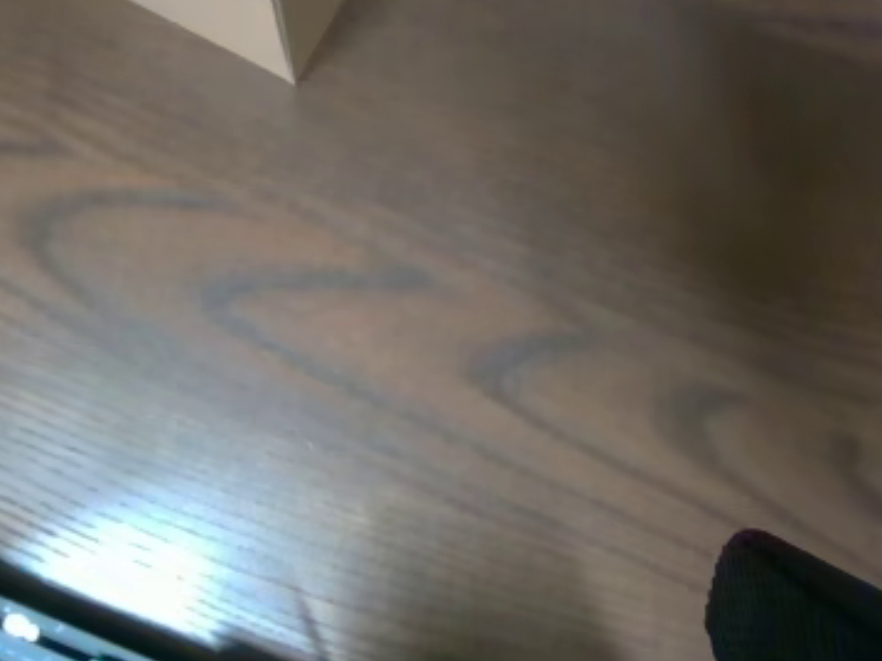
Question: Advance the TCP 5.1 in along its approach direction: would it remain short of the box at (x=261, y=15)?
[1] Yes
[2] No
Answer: 1

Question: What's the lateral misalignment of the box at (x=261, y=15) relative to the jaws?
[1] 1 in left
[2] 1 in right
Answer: 1

